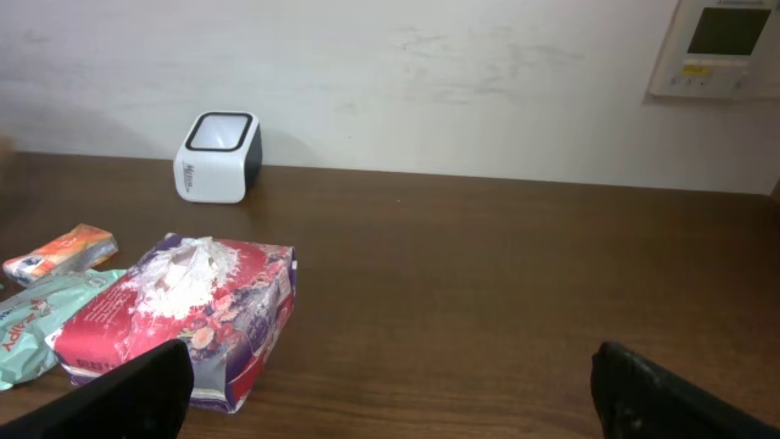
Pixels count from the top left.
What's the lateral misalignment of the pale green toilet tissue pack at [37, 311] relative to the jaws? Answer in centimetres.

Left 26 centimetres.

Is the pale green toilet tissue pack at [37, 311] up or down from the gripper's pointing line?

Down.

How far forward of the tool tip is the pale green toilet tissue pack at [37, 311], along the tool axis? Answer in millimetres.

160 millimetres.

